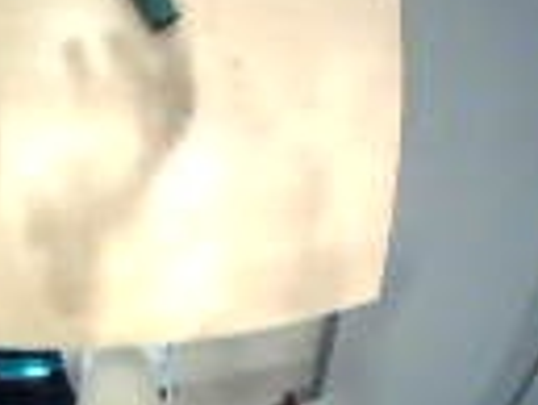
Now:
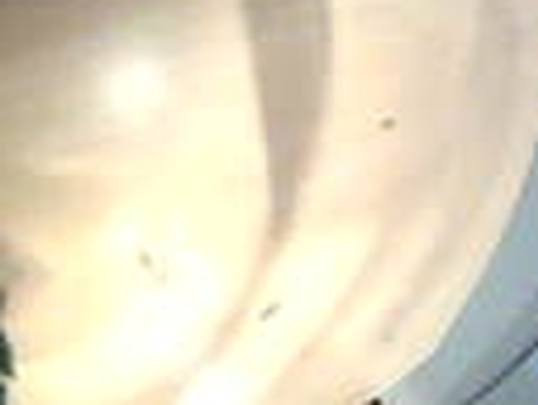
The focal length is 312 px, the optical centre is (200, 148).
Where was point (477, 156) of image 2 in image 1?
[321, 59]
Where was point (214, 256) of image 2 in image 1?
[221, 34]
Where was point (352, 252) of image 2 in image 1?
[260, 60]
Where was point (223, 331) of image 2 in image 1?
[219, 64]
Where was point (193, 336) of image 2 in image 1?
[211, 60]
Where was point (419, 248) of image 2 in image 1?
[296, 86]
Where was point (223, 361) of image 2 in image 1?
[216, 82]
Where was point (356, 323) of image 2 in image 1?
[270, 113]
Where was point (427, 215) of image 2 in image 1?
[295, 68]
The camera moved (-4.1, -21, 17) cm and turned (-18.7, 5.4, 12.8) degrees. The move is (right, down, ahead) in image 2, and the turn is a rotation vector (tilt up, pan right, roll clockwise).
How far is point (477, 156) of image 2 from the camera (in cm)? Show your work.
Match in image 1: (321, 59)
Lens distortion: too large to triangulate
Estimated depth ≈ 9.4 cm
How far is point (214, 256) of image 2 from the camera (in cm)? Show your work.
Match in image 1: (221, 34)
Lens distortion: small
Corrected for the turn = (221, 34) rotated by (18.7, -5.4, -12.8) degrees = (149, -101)
Shift in y = -101 - 256 = -357 px
Pixels from centre = -101 - 148 = -249 px
Depth = (focal length · move down - pixels from centre · move ahead) / shift = (312 · (-21) - (-249) · 17) / (-357) = (-6552 - (-4233)) / (-357) = -2319 / (-357) = 6.5 cm
